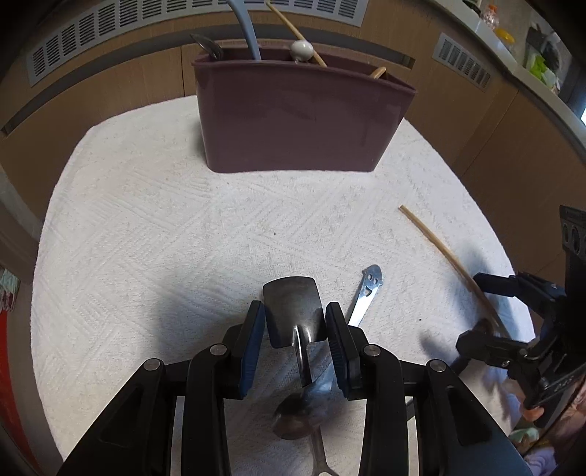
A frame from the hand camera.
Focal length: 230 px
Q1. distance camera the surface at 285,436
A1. About 9.4 cm from the camera.

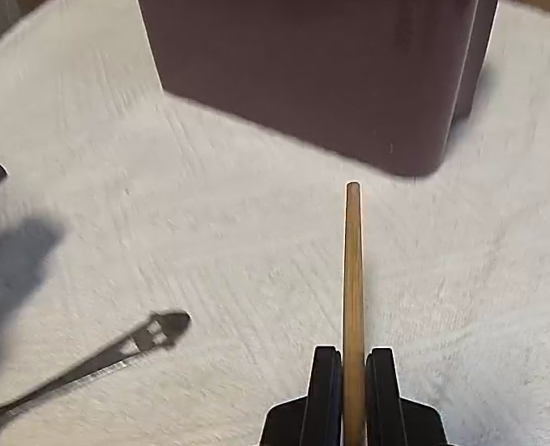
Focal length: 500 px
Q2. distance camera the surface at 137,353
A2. About 18.7 cm from the camera.

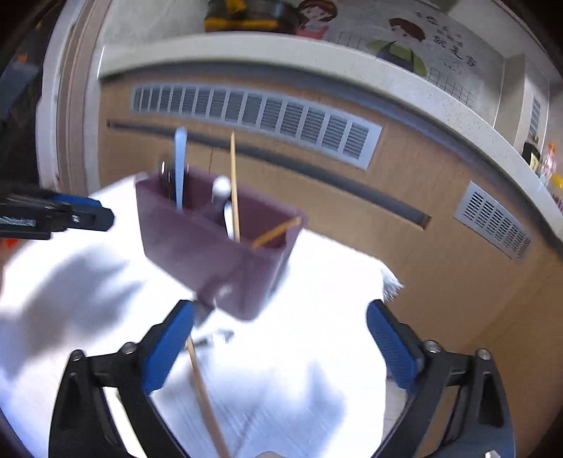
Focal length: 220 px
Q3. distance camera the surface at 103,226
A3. About 12.8 cm from the camera.

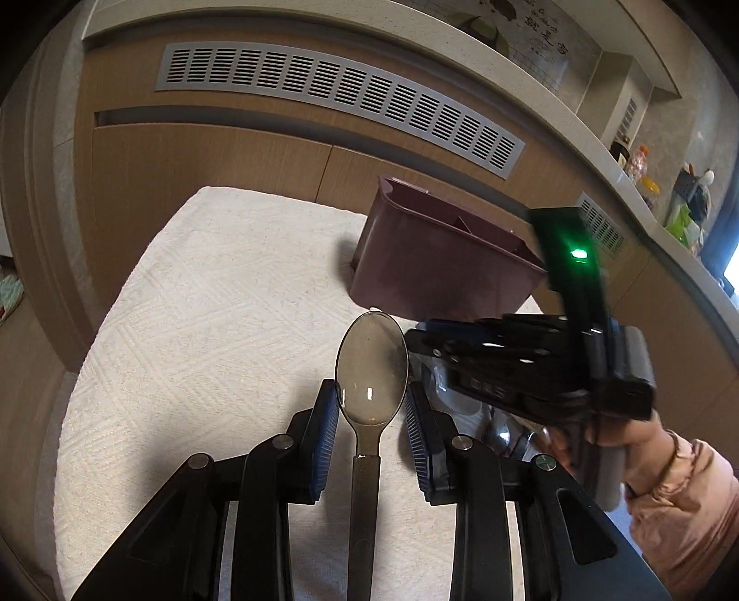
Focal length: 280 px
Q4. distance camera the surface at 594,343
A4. About 9.7 cm from the camera.

